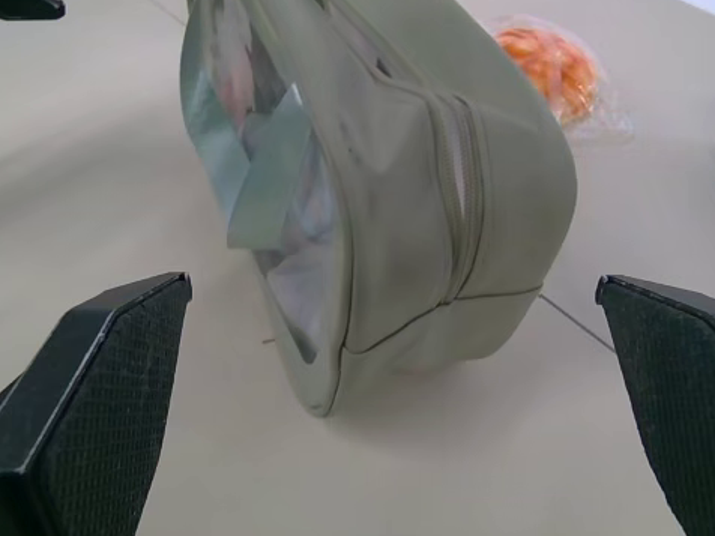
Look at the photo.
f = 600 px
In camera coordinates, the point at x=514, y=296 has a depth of 0.217 m.
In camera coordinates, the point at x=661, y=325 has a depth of 0.085 m.
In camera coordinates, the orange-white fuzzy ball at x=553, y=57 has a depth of 0.422 m.
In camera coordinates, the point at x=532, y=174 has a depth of 0.186 m.
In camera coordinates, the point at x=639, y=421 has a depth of 0.091 m.
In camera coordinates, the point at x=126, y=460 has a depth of 0.073 m.
